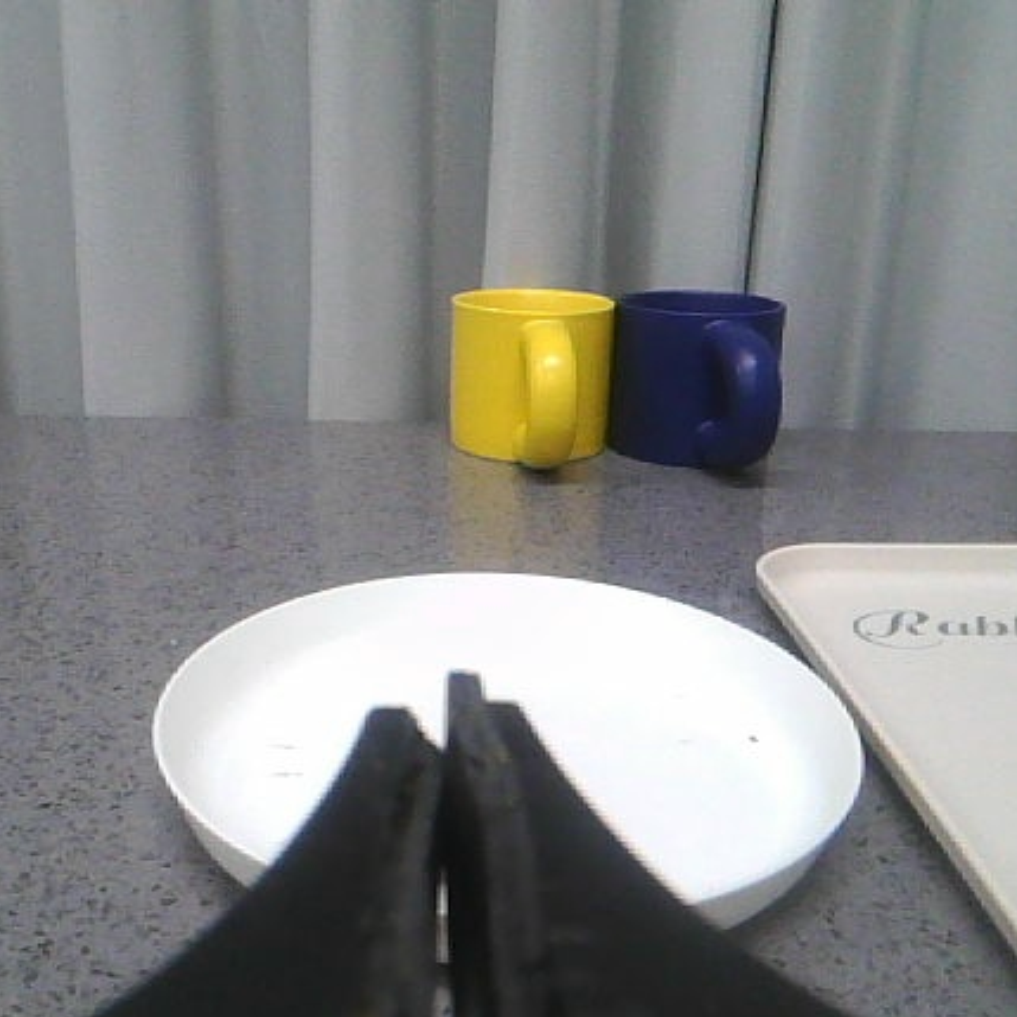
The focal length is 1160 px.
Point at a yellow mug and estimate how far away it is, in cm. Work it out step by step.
Pixel: (527, 344)
Edge pixels: (450, 374), (606, 381)
Size in the image = √((606 - 450)² + (381 - 374)²) = 156 px
Real size ≈ 8.4 cm
Distance from the camera = focal length × real size / size in the image = 1160 × 8.4 / 156 = 62.5 cm
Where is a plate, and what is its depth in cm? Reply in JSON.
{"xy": [702, 740], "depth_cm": 33.0}
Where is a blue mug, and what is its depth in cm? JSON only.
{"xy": [698, 385], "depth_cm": 59.6}
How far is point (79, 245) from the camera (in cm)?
67.0
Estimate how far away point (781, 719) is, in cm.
32.9
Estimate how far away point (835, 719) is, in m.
0.310
